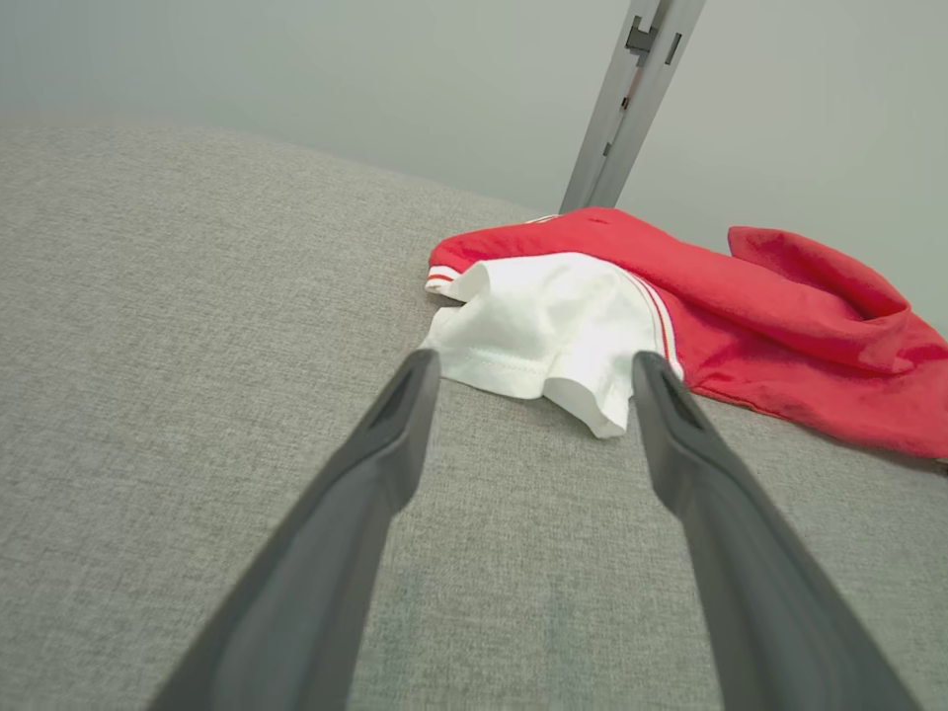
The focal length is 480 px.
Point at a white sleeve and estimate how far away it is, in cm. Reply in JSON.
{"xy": [539, 327], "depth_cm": 19.9}
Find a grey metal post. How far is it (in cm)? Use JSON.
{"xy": [630, 98], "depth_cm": 61.1}
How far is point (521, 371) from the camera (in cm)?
20.6
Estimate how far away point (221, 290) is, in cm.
21.3
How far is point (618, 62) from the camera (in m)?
0.578
